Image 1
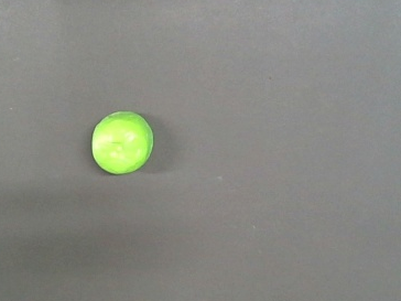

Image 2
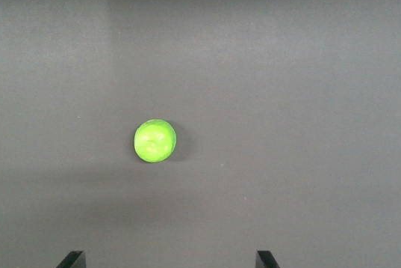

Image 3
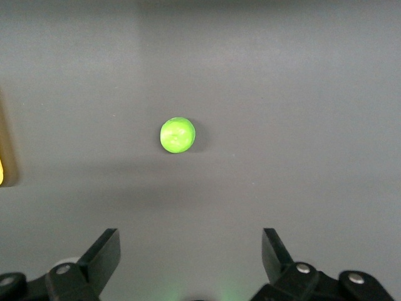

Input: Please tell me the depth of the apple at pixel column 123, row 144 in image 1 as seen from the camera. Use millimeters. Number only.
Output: 501
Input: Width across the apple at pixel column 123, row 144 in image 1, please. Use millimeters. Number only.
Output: 75
